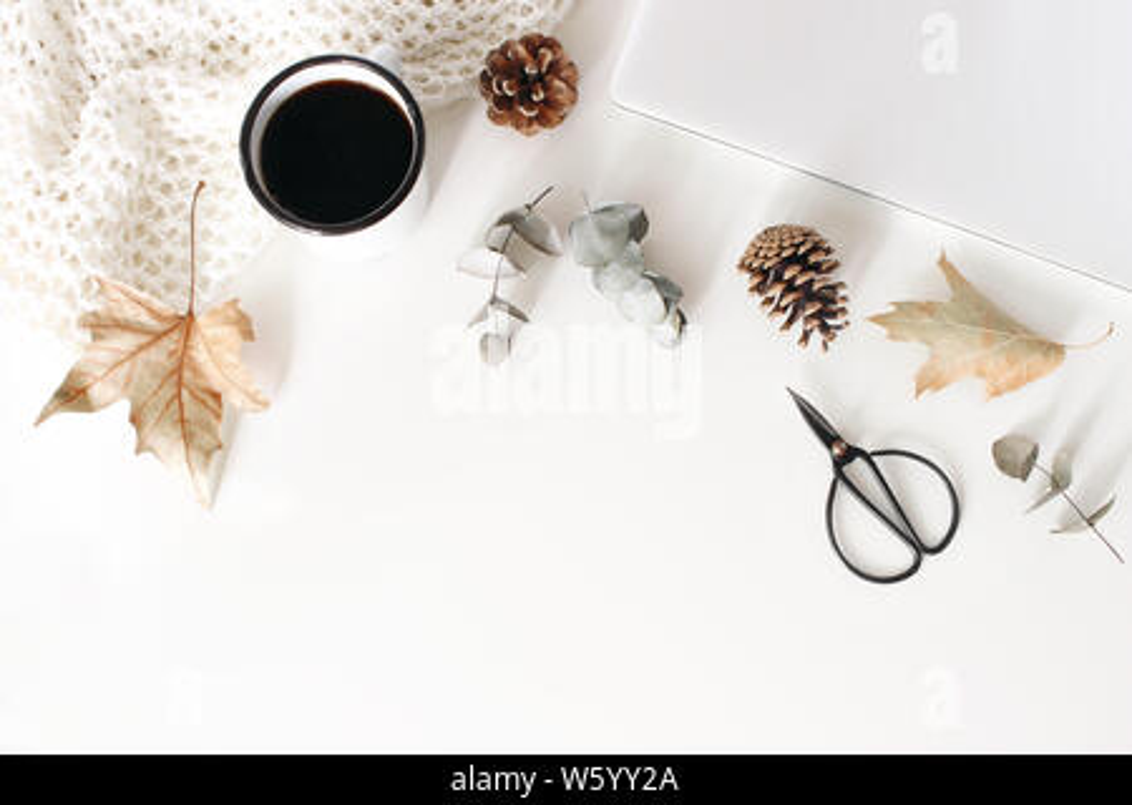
- Depth to the black scissors, please.
- 76.8 cm
- Compute the depth of pixel (574,172) in camera coordinates.
- 79.1 cm
- Find the depth of the pine cone at (798,280).
- 74.0 cm
- From the thin eucalyptus sprig at (504,270), how far is the black scissors at (901,516)?
- 23.8 cm
- i need the depth for the dried maple leaf at (164,373)
- 76.8 cm
